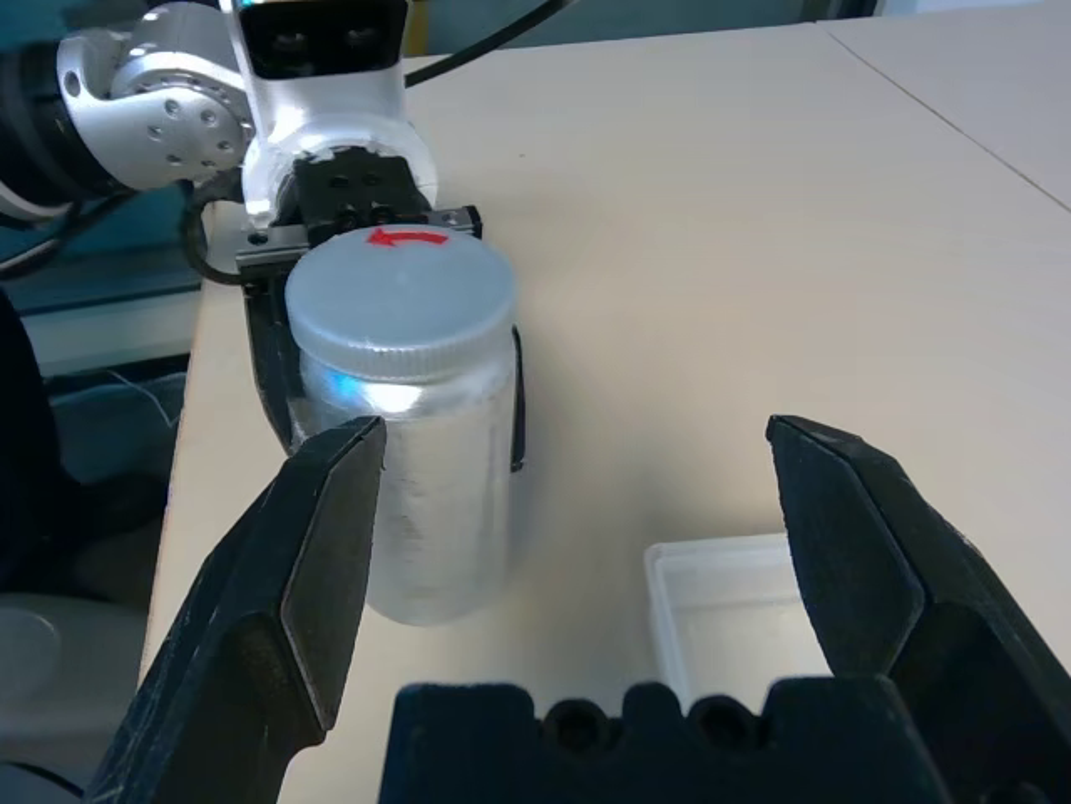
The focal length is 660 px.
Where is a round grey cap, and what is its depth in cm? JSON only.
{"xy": [399, 302], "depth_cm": 13.8}
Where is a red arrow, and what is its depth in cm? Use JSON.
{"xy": [380, 238], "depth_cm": 15.1}
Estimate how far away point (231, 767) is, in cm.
7.3
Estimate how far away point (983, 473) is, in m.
0.312
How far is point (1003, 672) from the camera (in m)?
0.068
